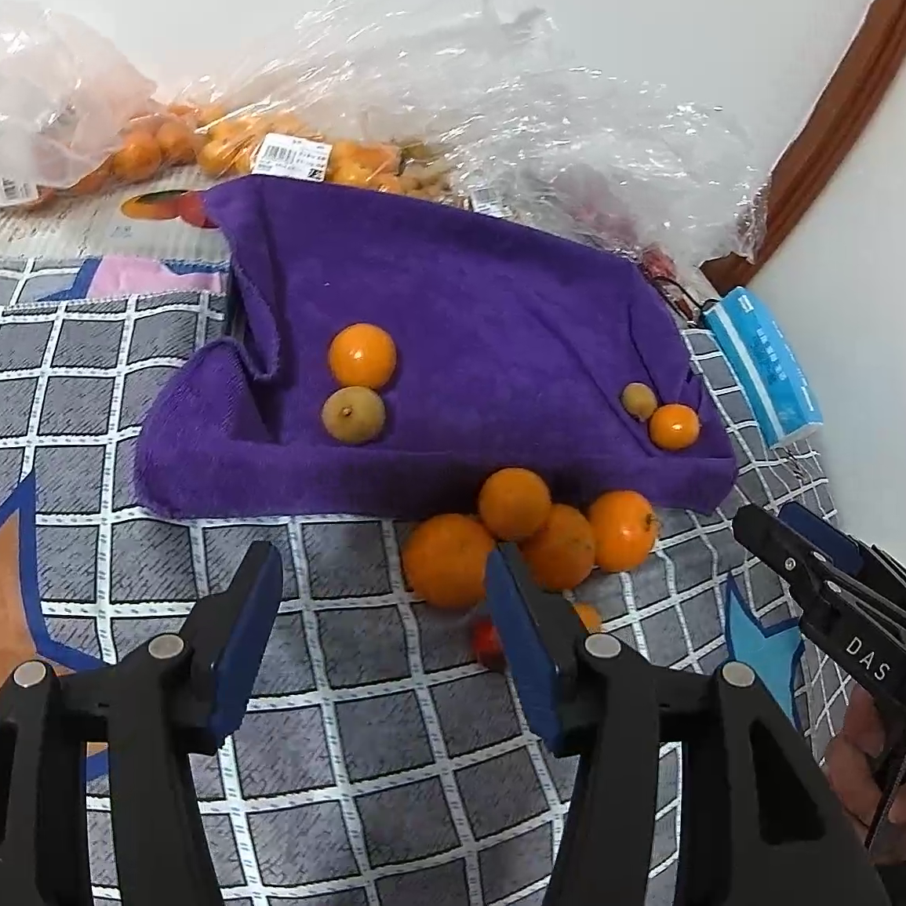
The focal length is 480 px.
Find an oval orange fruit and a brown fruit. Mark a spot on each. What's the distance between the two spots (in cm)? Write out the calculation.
Oval orange fruit: pixel (624, 522), depth ≈ 21.4 cm
Brown fruit: pixel (354, 415), depth ≈ 20.8 cm
Gap across the image ≈ 14.1 cm
Depth gap = 21.4 − 20.8 = 0.6 cm
Distance = √(gap across the image² + depth gap²) = √(14.1² + 0.6²) = 14.1 cm
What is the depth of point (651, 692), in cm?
6.1
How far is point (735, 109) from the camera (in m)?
0.371
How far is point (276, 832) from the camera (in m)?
0.124
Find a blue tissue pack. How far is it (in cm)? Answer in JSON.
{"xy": [742, 323], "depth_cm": 37.0}
